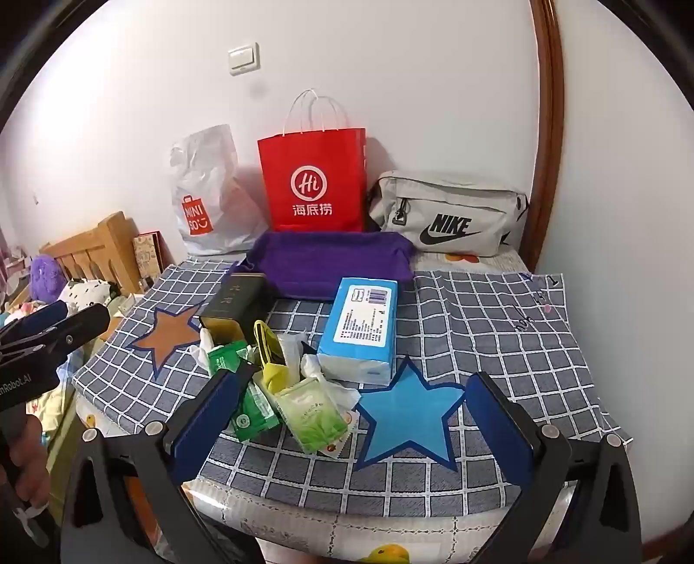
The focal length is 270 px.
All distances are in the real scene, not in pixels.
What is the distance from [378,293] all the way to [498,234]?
37.2cm

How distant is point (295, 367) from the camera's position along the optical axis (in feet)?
1.005

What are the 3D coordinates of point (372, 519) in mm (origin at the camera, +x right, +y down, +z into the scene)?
(20, 226, 200)

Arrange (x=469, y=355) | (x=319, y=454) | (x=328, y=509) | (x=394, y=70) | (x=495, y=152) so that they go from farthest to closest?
(x=495, y=152) > (x=394, y=70) > (x=469, y=355) > (x=319, y=454) > (x=328, y=509)

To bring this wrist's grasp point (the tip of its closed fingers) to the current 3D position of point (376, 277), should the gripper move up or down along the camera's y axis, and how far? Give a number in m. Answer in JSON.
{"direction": "up", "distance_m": 0.072}

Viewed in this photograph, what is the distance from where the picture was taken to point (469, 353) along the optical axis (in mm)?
354

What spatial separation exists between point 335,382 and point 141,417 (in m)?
0.303

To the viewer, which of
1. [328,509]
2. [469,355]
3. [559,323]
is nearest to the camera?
[328,509]

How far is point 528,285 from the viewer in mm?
479

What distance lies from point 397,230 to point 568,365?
451 millimetres

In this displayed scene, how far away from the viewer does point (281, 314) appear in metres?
0.454

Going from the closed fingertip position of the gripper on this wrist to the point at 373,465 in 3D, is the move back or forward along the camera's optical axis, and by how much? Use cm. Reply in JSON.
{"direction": "forward", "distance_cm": 11.8}

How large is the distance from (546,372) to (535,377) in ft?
0.085

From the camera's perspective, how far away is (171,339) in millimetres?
407

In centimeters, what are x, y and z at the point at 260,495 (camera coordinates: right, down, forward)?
(-9.8, 21.4, 21.5)

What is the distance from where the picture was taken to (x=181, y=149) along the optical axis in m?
0.441

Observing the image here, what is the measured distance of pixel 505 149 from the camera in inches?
21.62

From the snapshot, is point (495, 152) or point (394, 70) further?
point (495, 152)

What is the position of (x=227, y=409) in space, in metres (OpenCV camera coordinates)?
(-0.048, 0.044, 0.088)

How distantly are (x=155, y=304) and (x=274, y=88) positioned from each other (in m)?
0.608

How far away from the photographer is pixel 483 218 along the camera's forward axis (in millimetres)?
536

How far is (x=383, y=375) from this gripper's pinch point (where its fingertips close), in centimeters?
20.5

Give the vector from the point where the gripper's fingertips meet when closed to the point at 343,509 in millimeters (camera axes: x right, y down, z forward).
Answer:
(-10, 180, 77)

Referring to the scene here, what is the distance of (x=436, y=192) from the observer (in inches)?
21.27

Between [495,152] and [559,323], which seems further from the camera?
[495,152]

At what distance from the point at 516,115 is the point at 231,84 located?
0.769 meters

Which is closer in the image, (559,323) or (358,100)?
(559,323)
